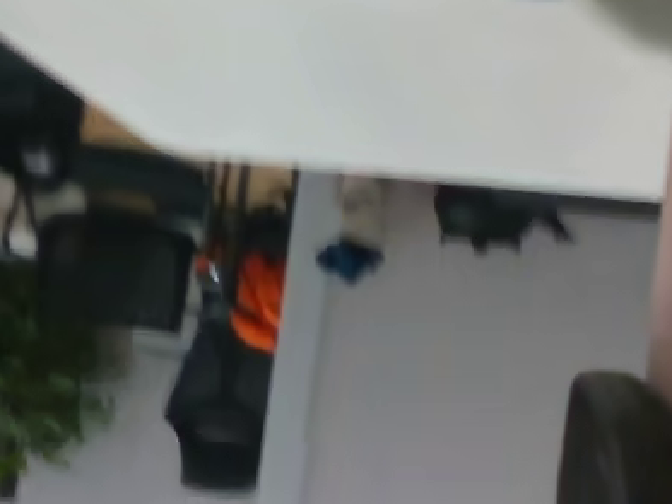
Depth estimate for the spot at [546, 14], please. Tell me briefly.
The camera is separated from the spot at [546, 14] by 35.3 cm.

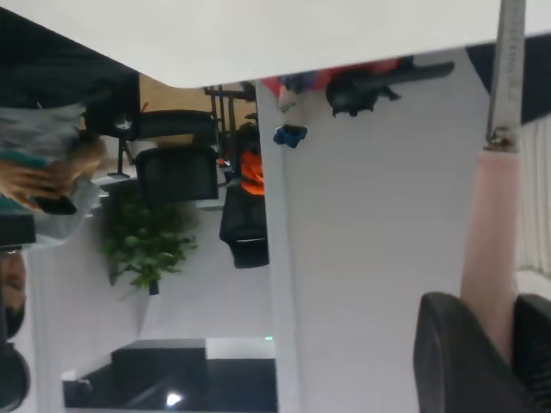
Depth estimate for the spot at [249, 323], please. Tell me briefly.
The camera is separated from the spot at [249, 323] by 399.0 cm.

